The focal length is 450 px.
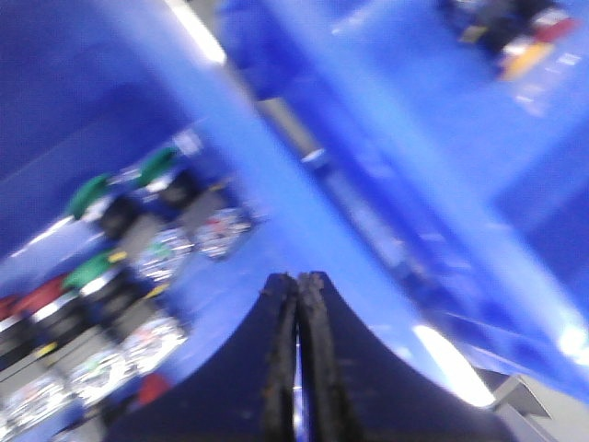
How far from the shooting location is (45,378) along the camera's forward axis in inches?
10.73

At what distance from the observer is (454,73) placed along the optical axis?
35.2 cm

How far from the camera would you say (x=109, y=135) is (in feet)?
1.038

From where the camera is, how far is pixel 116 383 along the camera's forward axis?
0.917ft

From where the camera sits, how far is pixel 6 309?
0.279 meters

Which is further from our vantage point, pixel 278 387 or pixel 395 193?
pixel 395 193

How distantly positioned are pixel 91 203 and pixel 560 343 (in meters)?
0.257

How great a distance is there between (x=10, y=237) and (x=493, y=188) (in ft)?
1.133

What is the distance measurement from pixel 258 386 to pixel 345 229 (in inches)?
4.62

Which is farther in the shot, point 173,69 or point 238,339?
point 173,69

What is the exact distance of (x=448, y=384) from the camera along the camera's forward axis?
16.9cm

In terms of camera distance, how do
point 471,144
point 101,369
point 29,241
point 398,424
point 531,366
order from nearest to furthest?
1. point 398,424
2. point 531,366
3. point 101,369
4. point 29,241
5. point 471,144

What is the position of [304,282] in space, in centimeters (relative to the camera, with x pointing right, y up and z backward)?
(0.2, -2.0, -11.3)

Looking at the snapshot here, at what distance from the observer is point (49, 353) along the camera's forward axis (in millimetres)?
276

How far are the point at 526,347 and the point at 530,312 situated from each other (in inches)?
2.11

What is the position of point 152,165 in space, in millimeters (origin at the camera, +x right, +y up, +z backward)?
(-90, 22, -285)

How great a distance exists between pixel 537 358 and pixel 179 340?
0.201 m

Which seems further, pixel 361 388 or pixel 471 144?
pixel 471 144

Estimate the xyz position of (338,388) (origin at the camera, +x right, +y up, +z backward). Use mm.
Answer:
(6, -28, -69)

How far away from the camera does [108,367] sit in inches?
10.92

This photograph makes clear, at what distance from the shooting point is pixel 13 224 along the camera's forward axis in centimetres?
30.7

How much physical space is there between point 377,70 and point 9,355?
312 mm

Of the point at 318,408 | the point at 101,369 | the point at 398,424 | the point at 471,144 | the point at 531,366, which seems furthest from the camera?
the point at 471,144
